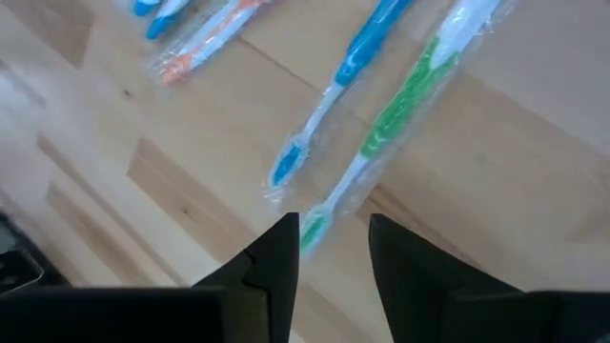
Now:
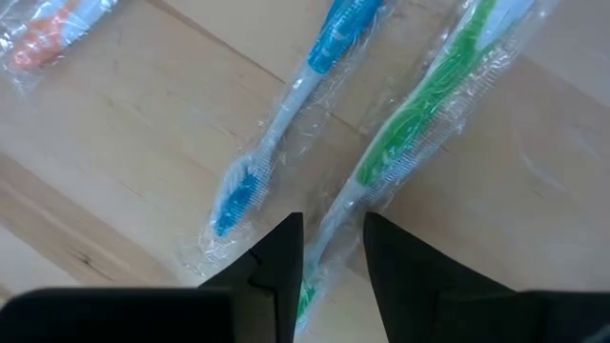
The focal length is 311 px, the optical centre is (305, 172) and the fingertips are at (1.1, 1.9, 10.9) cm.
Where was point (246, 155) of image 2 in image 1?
[295, 135]
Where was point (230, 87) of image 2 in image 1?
[287, 94]
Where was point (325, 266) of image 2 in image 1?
[338, 211]
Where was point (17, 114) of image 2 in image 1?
[157, 112]
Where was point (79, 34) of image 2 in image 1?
[198, 63]
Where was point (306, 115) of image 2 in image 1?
[333, 112]
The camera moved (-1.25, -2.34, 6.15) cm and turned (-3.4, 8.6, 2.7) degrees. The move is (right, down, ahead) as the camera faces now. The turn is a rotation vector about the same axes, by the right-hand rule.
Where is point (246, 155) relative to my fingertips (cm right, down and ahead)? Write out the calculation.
Match in image 1: (295, 135)
Lens distortion: small
Without the rotation = (295, 135) rotated by (3.4, -8.6, -2.7) degrees = (245, 117)
Parallax in y = 117 - 155 = -38 px
Pixels from centre = 117 - 172 = -55 px
Depth = (focal length × move down - pixels from centre × move ahead) / parallax = (311 × (-2.34) - (-55) × 6.15) / (-38) = (-727.74 - (-338.25)) / (-38) = -389.49 / (-38) = 10.2 cm
Right of the camera = (x - centre x) × depth / focal length = (246 - 305) × 10.2 / 311 = -1.9 cm
Down from the camera = (y - centre y) × depth / focal length = (155 - 172) × 10.2 / 311 = -0.6 cm
Offset = (right, down, depth) - fingertips = (-1.9, -0.6, 10.2) - (1.1, 1.9, 10.9) = (-3.0, -2.5, -0.7) cm
Between the fingers? no
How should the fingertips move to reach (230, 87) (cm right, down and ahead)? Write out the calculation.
Match in image 1: (287, 94)
Lens distortion: small
Without the rotation = (287, 94) rotated by (3.4, -8.6, -2.7) degrees = (234, 74)
Parallax in y = 74 - 87 = -13 px
Pixels from centre = 74 - 172 = -98 px
Depth = (focal length × move down - pixels from centre × move ahead) / parallax = (311 × (-2.34) - (-98) × 6.15) / (-13) = (-727.74 - (-602.7)) / (-13) = -125.04 / (-13) = 9.6 cm
Right of the camera = (x - centre x) × depth / focal length = (230 - 305) × 9.6 / 311 = -2.3 cm
Down from the camera = (y - centre y) × depth / focal length = (87 - 172) × 9.6 / 311 = -2.6 cm
Offset = (right, down, depth) - fingertips = (-2.3, -2.6, 9.6) - (1.1, 1.9, 10.9) = (-3.4, -4.5, -1.3) cm
Between the fingers? no
